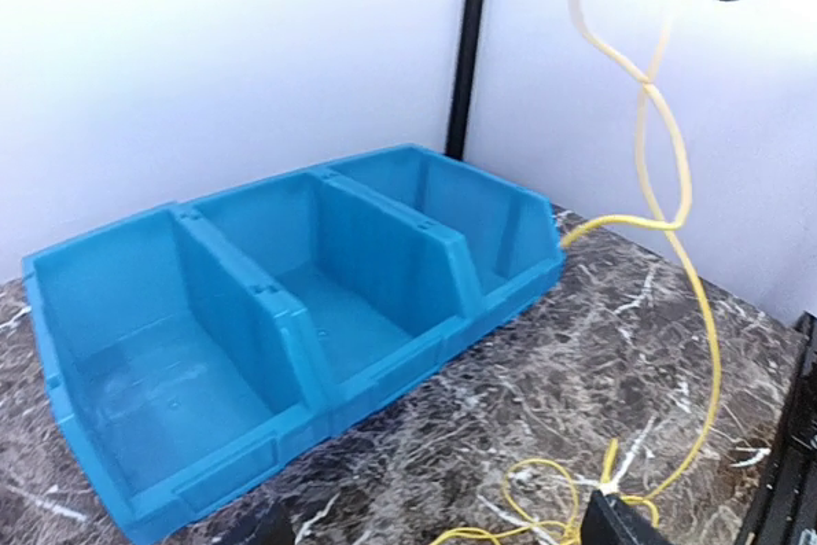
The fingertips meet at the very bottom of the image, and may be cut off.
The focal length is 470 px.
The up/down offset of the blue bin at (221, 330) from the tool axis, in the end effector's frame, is 10.0 centimeters down.
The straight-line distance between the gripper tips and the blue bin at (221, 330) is 32.1 centimeters.
